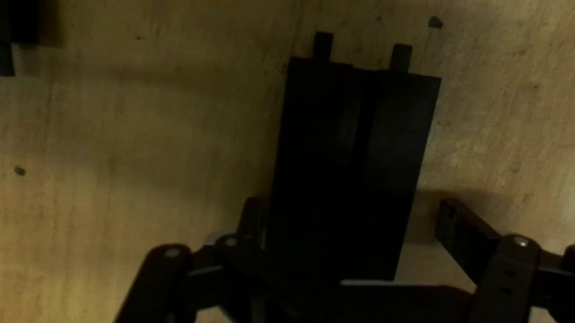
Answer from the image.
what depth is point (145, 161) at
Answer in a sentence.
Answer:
Point (145, 161) has a depth from the camera of 15.1 cm.
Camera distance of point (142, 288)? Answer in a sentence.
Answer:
From the lens, point (142, 288) is about 8.9 cm away.
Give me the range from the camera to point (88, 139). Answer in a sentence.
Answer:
The distance from the camera to point (88, 139) is 14.7 cm.
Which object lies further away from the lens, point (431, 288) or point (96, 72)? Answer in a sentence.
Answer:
Of point (431, 288) and point (96, 72), the one farther from the camera is point (96, 72).
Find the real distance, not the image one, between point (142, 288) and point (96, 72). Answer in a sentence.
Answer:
The distance of point (142, 288) from point (96, 72) is about 9.9 cm.
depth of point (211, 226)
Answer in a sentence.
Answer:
The estimated depth of point (211, 226) from the camera is 16.0 cm.
